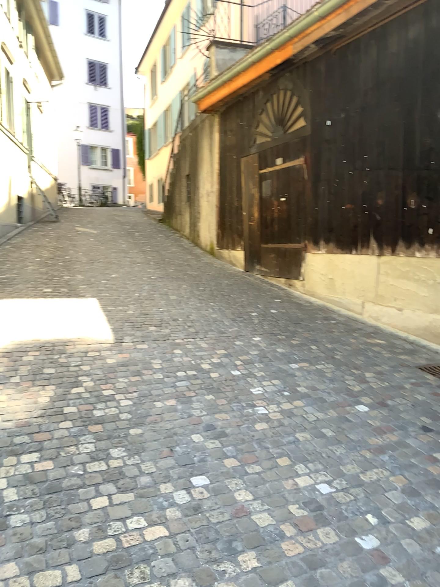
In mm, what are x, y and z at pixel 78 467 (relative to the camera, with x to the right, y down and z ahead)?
(-787, 968, 2686)

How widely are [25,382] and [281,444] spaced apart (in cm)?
198

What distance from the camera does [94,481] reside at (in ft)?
8.45

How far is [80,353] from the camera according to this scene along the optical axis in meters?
4.38

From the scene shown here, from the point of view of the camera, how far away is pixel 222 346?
4.85 metres

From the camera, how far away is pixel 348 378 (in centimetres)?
420

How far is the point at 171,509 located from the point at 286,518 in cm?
56

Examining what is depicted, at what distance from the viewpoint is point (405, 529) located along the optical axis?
235cm

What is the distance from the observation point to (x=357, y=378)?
4211 mm

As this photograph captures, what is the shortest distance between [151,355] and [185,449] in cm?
163

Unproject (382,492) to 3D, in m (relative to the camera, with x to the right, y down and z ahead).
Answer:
(0.87, 1.08, 2.63)

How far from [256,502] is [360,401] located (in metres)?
1.57

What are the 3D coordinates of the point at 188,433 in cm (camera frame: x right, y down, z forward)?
(-21, 91, 313)

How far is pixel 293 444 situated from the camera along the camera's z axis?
3072 millimetres

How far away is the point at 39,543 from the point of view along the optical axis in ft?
6.98

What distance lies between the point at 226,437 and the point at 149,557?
1099mm

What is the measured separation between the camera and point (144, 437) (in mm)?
3035
